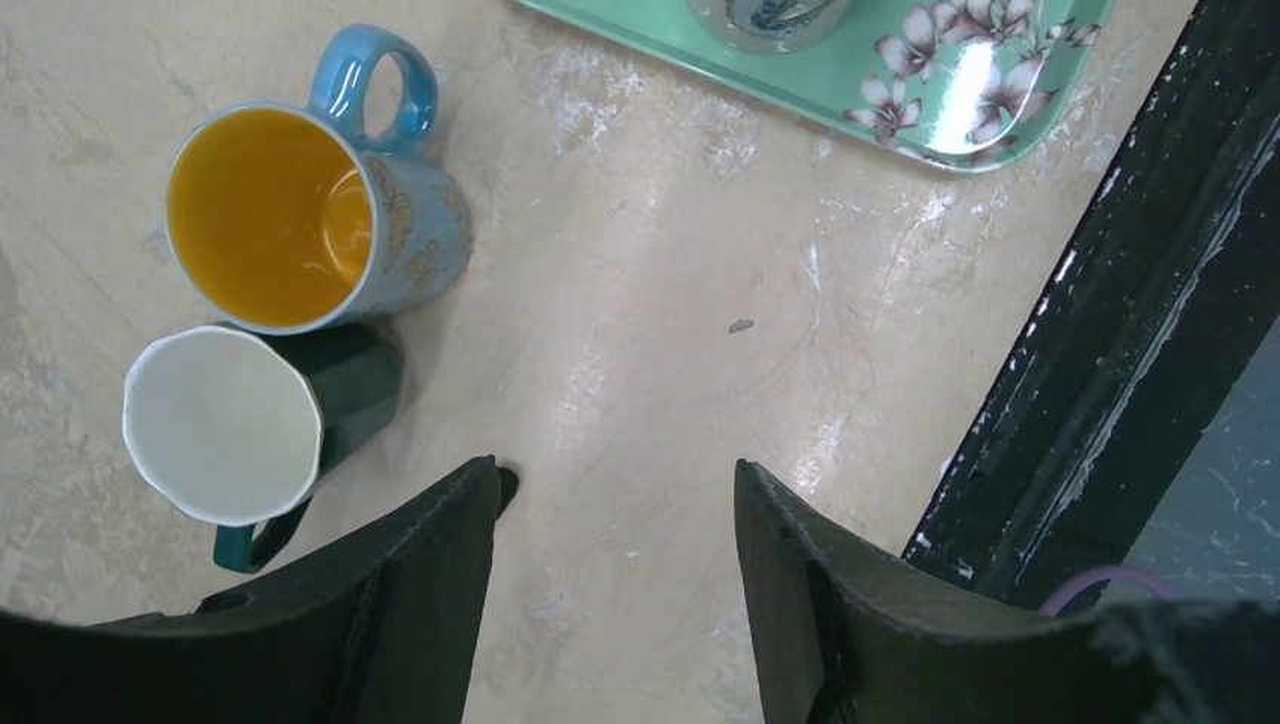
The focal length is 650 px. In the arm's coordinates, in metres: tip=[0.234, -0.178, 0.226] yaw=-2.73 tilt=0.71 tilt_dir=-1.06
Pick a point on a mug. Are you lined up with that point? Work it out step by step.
Mug: at (255, 408)
Spot straight below the gripper: (665, 359)
Offset right in the image: about -0.161 m
Offset up in the image: about -0.008 m
Image right, in the arm's axes = (cos(yaw), sin(yaw)) = (cos(-2.73), sin(-2.73)) = (-0.916, -0.400)
Image up, in the arm's axes = (-sin(yaw), cos(yaw)) = (0.400, -0.916)
Move = offset right * image right + offset up * image up = -0.161 * (-0.916, -0.400) + (-0.008) * (0.400, -0.916) = (0.144, 0.072) m
Target = tip + move = (0.234, -0.178) + (0.144, 0.072) = (0.378, -0.106) m
Distance to move = sqrt(0.144^2 + 0.072^2) = 0.161 m
Lined up (within 0.02 m)? 0.161 >= 0.02, so no
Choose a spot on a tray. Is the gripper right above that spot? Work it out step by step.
Tray: at (939, 79)
Spot straight below the gripper: (665, 359)
Offset right in the image: about 0.139 m
Offset up in the image: about 0.146 m
Image right, in the arm's axes = (cos(yaw), sin(yaw)) = (cos(-2.73), sin(-2.73)) = (-0.916, -0.400)
Image up, in the arm's axes = (-sin(yaw), cos(yaw)) = (0.400, -0.916)
Move = offset right * image right + offset up * image up = 0.139 * (-0.916, -0.400) + 0.146 * (0.400, -0.916) = (-0.069, -0.189) m
Target = tip + move = (0.234, -0.178) + (-0.069, -0.189) = (0.165, -0.367) m
Distance to move = sqrt((-0.069)^2 + (-0.189)^2) = 0.201 m
Lined up (within 0.02 m)? 0.201 >= 0.02, so no
